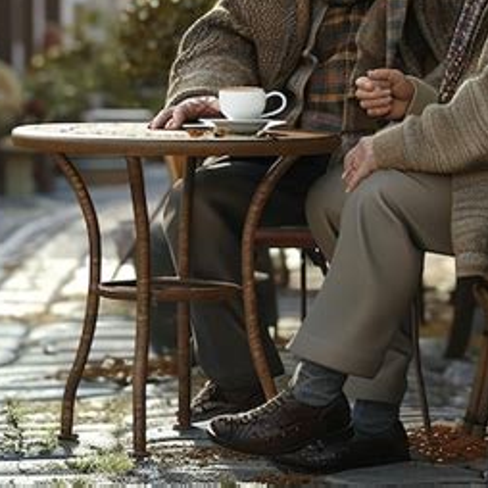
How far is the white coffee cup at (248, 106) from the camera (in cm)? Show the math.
Endpoints: (217, 104), (287, 104)
Physical span ≈ 16.4 cm
Span in pixels = 287 - 217 = 70 px
Focal length ≈ 3570 px
Depth = focal length · physical span / span in pixels = 3570 · 16.4 / 70 = 836.4 cm
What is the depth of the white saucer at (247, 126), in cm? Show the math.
Endpoints: (200, 124), (286, 124)
Physical span ≈ 20.0 cm
Span in pixels = 286 - 200 = 86 px
Depth = focal length · physical span / span in pixels = 3570 · 20.0 / 86 = 830.2 cm
